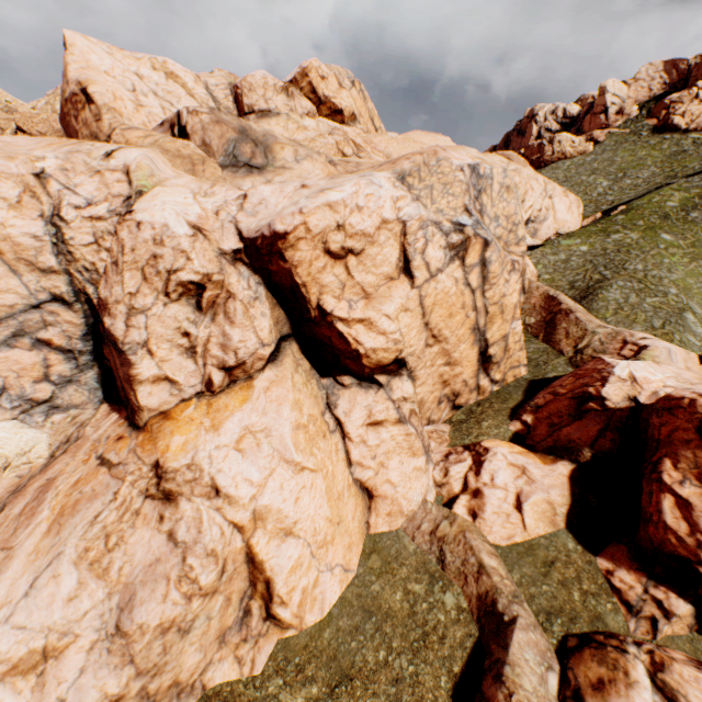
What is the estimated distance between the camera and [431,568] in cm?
1524

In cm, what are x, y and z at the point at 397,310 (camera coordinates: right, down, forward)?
(231, -198, 1739)

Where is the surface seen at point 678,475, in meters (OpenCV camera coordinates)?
(13.31, 5.06, 14.27)

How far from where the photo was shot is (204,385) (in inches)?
651

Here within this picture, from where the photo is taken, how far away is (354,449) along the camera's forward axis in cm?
1783

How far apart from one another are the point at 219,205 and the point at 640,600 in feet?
84.4

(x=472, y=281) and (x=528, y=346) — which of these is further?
(x=528, y=346)

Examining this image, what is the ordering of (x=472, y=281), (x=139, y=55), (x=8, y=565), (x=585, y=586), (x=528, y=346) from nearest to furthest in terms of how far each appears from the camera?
(x=8, y=565) < (x=585, y=586) < (x=472, y=281) < (x=528, y=346) < (x=139, y=55)

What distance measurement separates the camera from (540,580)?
1440 centimetres

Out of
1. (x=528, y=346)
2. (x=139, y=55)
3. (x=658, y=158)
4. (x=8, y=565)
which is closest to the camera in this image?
(x=8, y=565)

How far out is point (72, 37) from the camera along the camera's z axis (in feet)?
84.2

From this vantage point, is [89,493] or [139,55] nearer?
[89,493]

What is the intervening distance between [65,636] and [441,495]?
617 inches

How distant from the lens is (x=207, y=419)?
1555cm

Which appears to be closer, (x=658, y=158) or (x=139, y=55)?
(x=139, y=55)

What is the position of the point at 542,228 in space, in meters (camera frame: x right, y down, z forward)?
(21.71, -13.87, 39.81)

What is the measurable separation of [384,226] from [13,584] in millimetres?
20111

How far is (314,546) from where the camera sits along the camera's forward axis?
14641 mm

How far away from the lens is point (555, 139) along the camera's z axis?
72.6 meters

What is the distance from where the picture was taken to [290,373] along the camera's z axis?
1789cm

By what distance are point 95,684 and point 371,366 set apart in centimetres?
1471

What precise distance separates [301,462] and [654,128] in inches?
3405

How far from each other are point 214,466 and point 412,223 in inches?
568
